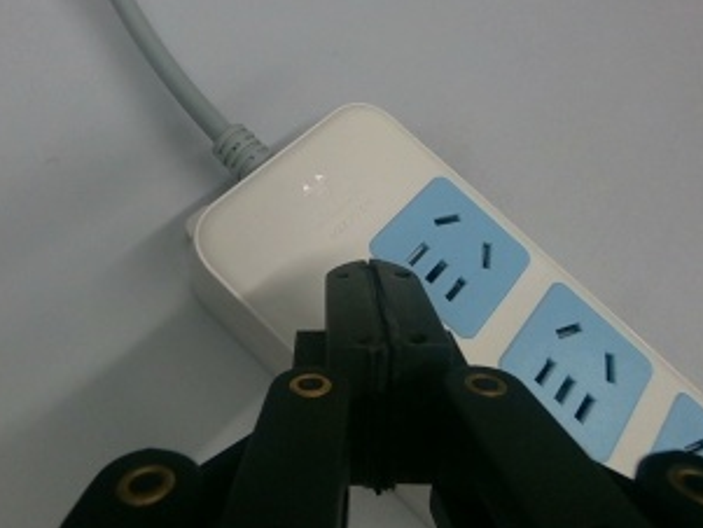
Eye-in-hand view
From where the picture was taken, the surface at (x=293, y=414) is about 0.065 metres away.
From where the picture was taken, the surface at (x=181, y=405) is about 0.125 metres away.
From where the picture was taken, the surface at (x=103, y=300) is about 0.129 metres away.
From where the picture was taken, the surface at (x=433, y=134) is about 0.185 metres away.
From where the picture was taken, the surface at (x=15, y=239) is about 0.128 metres away.
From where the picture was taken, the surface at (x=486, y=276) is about 0.132 metres away.
